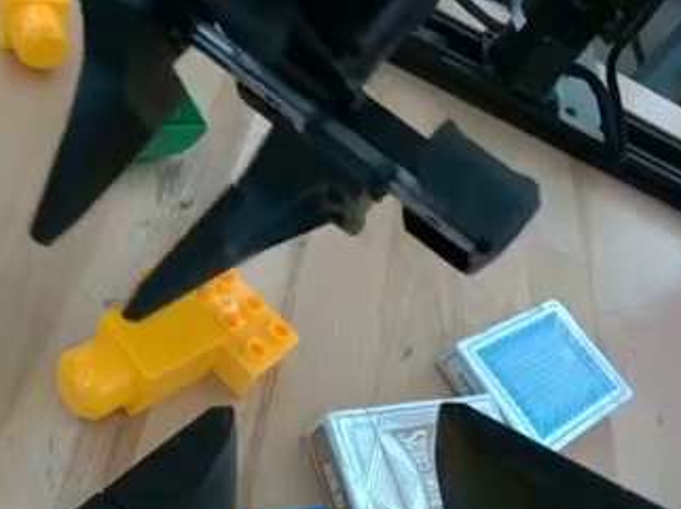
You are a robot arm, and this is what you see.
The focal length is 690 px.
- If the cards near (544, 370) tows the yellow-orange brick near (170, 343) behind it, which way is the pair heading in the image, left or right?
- right
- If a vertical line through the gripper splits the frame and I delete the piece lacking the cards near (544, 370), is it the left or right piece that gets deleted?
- left
